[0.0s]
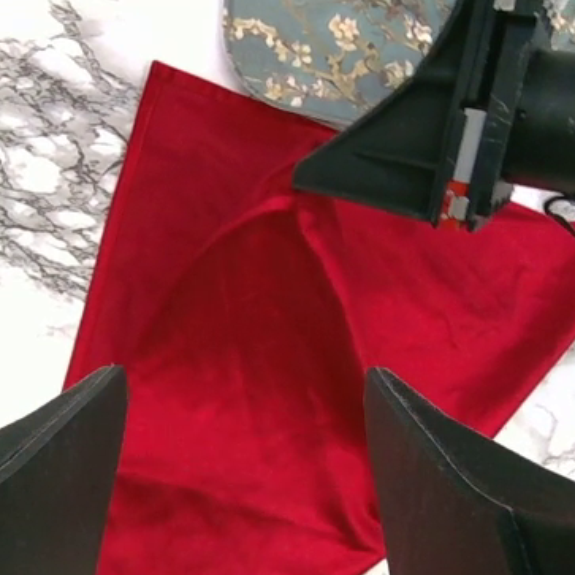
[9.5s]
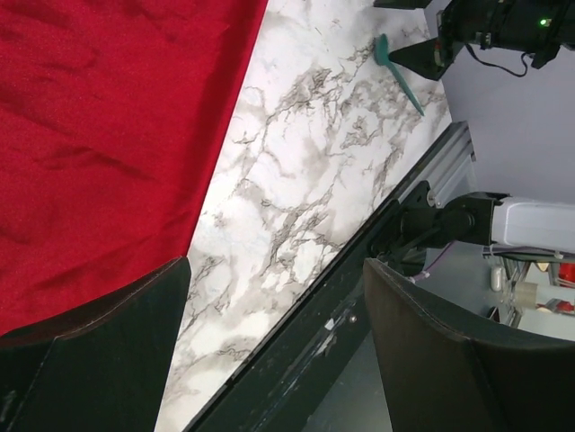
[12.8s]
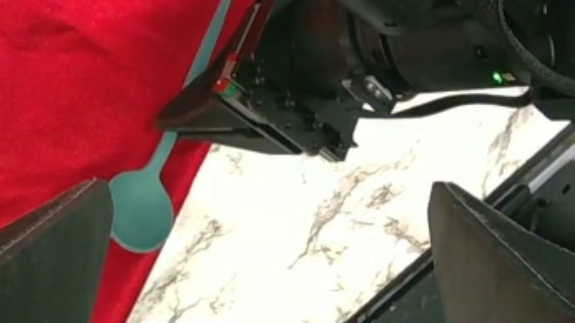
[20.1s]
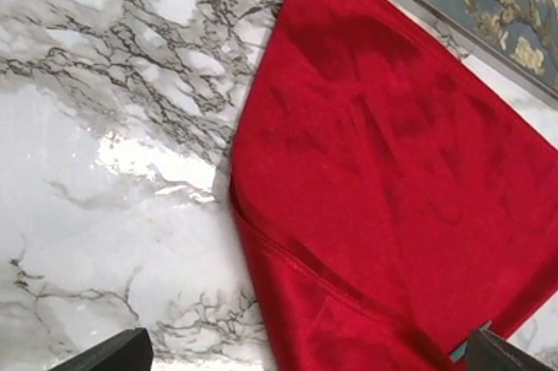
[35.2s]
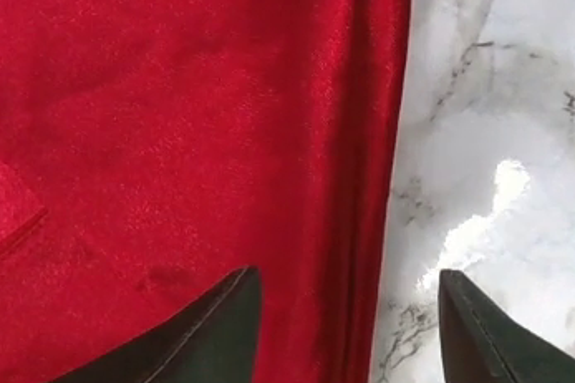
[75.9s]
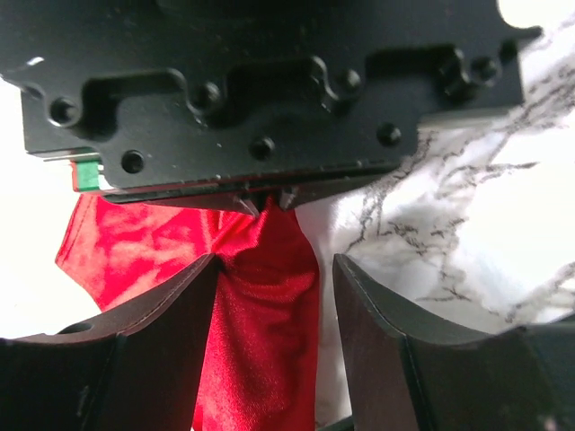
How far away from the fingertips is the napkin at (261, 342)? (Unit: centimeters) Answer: 4
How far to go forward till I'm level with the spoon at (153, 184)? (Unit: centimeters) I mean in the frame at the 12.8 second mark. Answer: 12
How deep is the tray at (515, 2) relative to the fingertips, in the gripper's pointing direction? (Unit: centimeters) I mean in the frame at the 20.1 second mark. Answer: 35
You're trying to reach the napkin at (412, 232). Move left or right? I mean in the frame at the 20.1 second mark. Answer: right
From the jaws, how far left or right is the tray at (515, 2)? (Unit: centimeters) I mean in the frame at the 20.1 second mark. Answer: right by 15
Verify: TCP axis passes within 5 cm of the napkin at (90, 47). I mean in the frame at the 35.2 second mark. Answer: no
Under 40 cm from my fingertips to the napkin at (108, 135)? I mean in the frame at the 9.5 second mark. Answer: yes
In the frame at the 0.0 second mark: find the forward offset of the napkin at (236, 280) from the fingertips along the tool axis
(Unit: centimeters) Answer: 18
